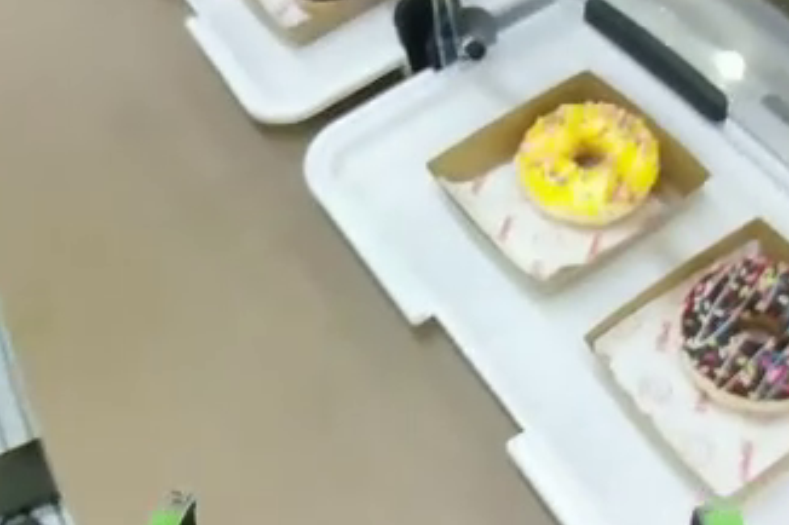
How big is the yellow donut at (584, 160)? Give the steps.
Physical span ~ 9.2 cm
Edge pixels: (516, 164), (657, 164)
Span in the image = 657 - 516 = 141 px
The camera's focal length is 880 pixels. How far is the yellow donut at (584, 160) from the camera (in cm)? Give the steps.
Depth = focal length * physical span / span in the image = 880 * 9.2 / 141 = 57.4 cm
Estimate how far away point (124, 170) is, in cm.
69.1
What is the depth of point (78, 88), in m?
0.763
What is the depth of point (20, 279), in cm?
65.4
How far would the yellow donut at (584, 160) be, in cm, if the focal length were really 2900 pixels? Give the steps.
Depth = focal length * physical span / span in the image = 2900 * 9.2 / 141 = 189.2 cm
